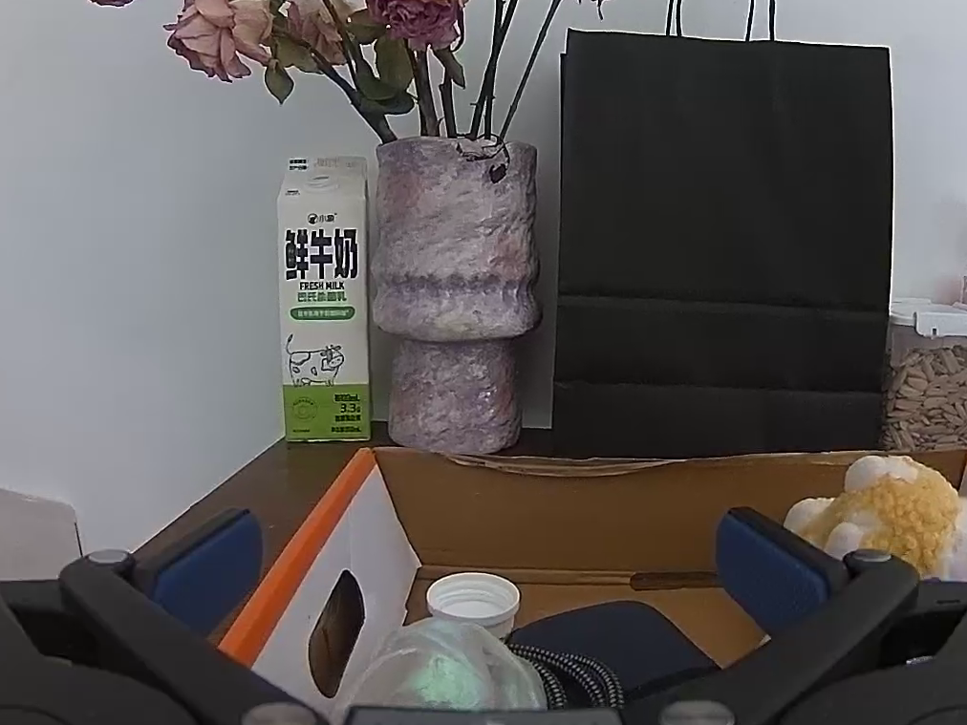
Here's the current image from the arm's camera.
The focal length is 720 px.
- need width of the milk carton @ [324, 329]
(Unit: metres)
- About 0.072m.
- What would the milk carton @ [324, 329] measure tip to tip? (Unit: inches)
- About 9.2in.
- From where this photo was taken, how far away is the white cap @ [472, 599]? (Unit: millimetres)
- About 304mm.
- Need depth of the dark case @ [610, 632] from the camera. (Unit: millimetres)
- About 254mm.
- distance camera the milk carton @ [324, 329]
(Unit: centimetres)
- About 56.4cm.
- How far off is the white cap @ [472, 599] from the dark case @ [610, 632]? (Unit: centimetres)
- About 7.4cm.
